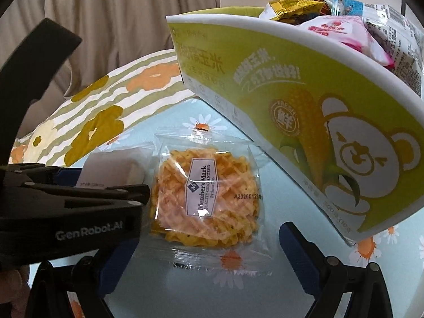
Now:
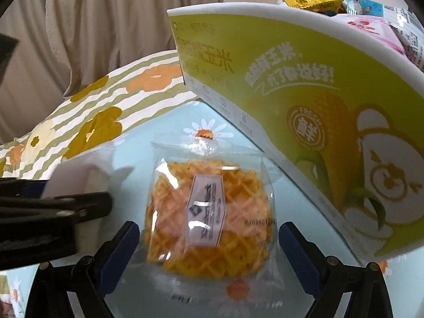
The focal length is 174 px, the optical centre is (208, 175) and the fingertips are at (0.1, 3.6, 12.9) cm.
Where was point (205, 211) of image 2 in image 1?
[201, 188]
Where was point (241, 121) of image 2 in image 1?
[233, 115]
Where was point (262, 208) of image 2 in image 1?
[250, 185]
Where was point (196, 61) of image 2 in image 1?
[192, 63]
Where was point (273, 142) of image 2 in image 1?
[260, 132]
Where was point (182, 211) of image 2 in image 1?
[182, 189]
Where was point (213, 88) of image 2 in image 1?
[209, 86]
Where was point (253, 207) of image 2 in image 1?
[242, 184]
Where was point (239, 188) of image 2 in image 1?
[229, 170]
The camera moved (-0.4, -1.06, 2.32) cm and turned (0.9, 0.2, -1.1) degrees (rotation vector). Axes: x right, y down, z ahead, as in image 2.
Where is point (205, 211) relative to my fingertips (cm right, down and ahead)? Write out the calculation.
Same point in image 1: (201, 188)
Lens distortion: small
Without the rotation = (201, 188) rotated by (-0.9, -0.2, 1.1) degrees = (200, 191)
Disparity in y = 191 - 211 = -20 px
Pixels from centre = 191 - 175 = 16 px
Depth = (focal length * move down - pixels from centre * move ahead) / disparity = (174 * (-1.06) - 16 * 2.32) / (-20) = (-184.44 - 37.12) / (-20) = -221.56 / (-20) = 11.1 cm
Right of the camera = (x - centre x) * depth / focal length = (205 - 208) * 11.1 / 174 = -0.2 cm
Down from the camera = (y - centre y) * depth / focal length = (211 - 175) * 11.1 / 174 = 2.3 cm
Offset = (right, down, depth) - fingertips = (-0.2, 2.3, 11.1) - (0.1, 3.6, 12.9) = (-0.3, -1.3, -1.8) cm
Between the fingers? maybe
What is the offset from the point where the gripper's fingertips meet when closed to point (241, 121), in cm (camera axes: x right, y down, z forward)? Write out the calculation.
Same point in image 1: (233, 115)
Lens distortion: small
Without the rotation = (233, 115) rotated by (-0.9, -0.2, 1.1) degrees = (233, 119)
Disparity in x = 233 - 241 = -8 px, too small to triangulate
Estimated depth ≈ 16.5 cm
Right of the camera ≈ 3.2 cm
Down from the camera ≈ -5.5 cm
Offset = (right, down, depth) - fingertips = (3.2, -5.5, 16.5) - (0.1, 3.6, 12.9) = (3.1, -9.1, 3.6) cm
Between the fingers? no
